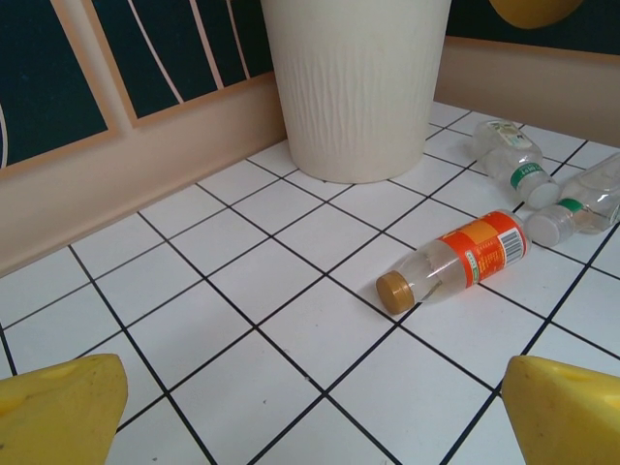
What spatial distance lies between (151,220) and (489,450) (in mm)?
481

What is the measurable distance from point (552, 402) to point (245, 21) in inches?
25.92

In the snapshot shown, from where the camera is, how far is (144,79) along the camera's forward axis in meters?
0.537

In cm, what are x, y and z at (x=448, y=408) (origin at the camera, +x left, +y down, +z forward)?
(-11.3, 14.0, 30.8)

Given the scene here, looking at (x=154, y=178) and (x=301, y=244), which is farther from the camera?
(x=154, y=178)

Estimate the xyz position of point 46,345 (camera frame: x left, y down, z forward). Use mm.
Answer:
(272, 115, 393)

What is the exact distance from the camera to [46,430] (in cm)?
6.9

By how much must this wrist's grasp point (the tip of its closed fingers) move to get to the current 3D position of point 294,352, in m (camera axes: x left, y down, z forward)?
(0.015, 0.076, 0.267)

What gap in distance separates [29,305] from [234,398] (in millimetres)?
287

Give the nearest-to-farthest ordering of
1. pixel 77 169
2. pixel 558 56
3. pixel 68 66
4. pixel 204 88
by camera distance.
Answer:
pixel 68 66, pixel 77 169, pixel 204 88, pixel 558 56

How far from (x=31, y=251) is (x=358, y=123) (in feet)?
1.572

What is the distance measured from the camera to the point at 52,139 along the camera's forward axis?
1.610 feet

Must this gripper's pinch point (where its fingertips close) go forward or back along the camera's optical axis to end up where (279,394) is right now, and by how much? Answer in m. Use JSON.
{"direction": "forward", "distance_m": 0.236}

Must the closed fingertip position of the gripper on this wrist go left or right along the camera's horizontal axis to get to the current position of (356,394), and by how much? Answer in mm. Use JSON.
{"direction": "right", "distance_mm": 40}

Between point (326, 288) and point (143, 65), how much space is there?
0.400 m

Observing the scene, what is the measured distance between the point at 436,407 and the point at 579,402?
0.270 m

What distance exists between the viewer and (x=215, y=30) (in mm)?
574

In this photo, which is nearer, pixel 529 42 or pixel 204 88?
pixel 204 88

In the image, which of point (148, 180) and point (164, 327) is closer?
point (164, 327)

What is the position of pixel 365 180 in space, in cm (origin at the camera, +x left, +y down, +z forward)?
(-8.5, -7.9, 56.4)

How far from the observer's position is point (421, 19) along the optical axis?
0.434 meters

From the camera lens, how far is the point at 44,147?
1.602 feet

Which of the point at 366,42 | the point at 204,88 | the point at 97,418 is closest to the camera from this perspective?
the point at 97,418

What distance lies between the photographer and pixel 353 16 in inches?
16.23

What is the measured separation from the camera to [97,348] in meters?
0.385

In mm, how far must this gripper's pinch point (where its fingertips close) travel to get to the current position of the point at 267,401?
259

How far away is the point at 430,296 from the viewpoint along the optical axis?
1.232ft
